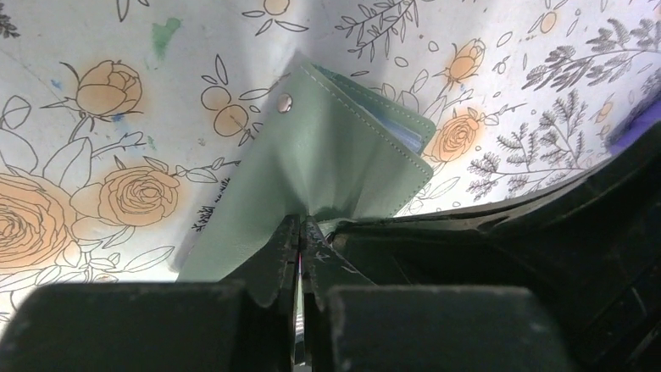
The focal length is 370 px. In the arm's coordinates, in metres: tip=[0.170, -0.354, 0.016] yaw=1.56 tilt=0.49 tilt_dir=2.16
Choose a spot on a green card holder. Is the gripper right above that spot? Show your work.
Green card holder: at (332, 166)
Where the gripper would land: (286, 200)
Gap right in the picture ≈ 0.015 m
Gap up in the picture ≈ 0.021 m
Picture right, in the arm's axes = (cos(yaw), sin(yaw)) = (cos(1.56), sin(1.56)) = (0.011, 1.000)
Picture up, in the arm's axes = (-sin(yaw), cos(yaw)) = (-1.000, 0.011)
Move = gap right * picture right + gap up * picture up = 0.015 * (0.011, 1.000) + 0.021 * (-1.000, 0.011) = (-0.021, 0.015) m
Target = tip + move = (0.170, -0.354) + (-0.021, 0.015) = (0.149, -0.339) m
Distance to move = sqrt((-0.021)^2 + 0.015^2) = 0.026 m
Lined up (within 0.02 m)? 0.026 >= 0.02, so no
